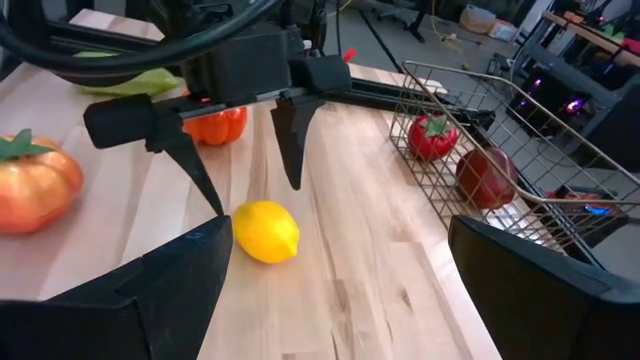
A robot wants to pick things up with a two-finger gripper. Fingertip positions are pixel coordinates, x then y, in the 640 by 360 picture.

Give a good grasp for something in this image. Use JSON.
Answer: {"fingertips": [[222, 229], [306, 250]]}

